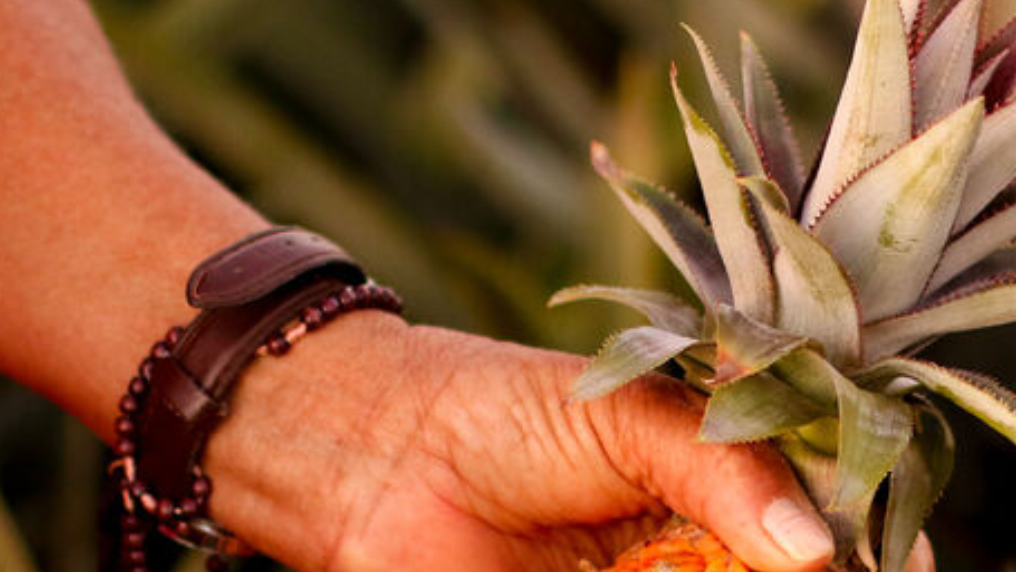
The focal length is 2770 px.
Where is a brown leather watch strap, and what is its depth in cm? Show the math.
Position in the image: (228, 342)
Endpoints: (141, 481), (304, 233)
Apparent span = sqrt((304 - 141)^2 + (481 - 233)^2) = 297 px
Real span: about 7.0 cm
Distance from the camera = focal length * real span / apparent span = 2770 * 7.0 / 297 = 65.3 cm
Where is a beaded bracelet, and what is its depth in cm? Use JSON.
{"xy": [190, 412], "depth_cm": 65.8}
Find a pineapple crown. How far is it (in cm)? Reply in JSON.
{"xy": [871, 251], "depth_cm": 56.3}
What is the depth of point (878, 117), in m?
0.557
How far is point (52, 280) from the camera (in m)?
0.671
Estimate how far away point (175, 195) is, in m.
0.671
